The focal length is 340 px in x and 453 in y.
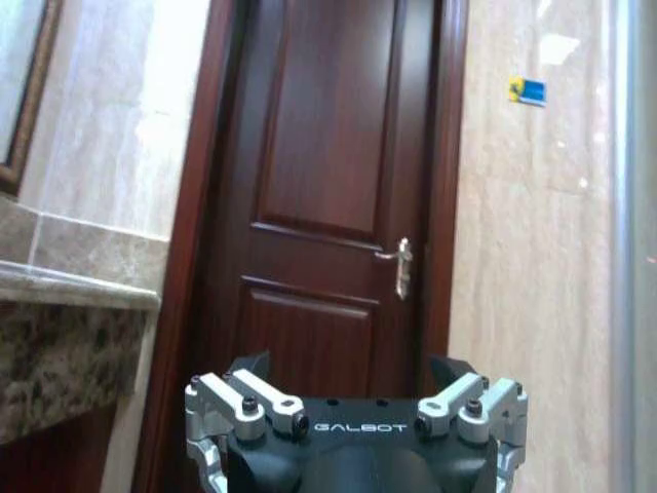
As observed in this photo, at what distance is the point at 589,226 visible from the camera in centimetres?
104.7

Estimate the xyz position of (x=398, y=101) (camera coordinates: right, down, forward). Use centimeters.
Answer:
(22.4, -39.0, 116.8)

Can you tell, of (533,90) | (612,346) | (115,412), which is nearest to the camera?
(115,412)

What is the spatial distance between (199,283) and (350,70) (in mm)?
741

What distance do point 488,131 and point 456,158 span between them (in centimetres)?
14.1

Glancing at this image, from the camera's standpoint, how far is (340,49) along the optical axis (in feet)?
3.86

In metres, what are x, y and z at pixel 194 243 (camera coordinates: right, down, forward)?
(-0.404, -0.012, 0.953)

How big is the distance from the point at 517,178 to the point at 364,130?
1.661ft

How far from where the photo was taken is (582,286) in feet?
3.34

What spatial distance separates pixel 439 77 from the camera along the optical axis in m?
1.10

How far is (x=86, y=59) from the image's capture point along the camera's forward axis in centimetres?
103.3

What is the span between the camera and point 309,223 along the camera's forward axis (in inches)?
43.20

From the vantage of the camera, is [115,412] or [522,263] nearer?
[115,412]

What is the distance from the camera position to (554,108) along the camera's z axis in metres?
1.10

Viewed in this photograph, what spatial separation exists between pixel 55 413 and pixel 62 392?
0.03 metres

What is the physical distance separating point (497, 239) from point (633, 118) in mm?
543

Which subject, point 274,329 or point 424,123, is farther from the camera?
point 424,123

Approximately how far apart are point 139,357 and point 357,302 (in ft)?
2.10

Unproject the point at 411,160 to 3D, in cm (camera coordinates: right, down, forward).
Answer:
(26.2, -22.9, 114.6)

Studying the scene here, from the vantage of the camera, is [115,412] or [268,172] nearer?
[115,412]

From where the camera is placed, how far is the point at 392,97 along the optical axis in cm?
116.8

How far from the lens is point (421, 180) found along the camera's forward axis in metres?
1.14

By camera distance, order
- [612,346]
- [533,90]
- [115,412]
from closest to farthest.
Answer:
[115,412] < [612,346] < [533,90]
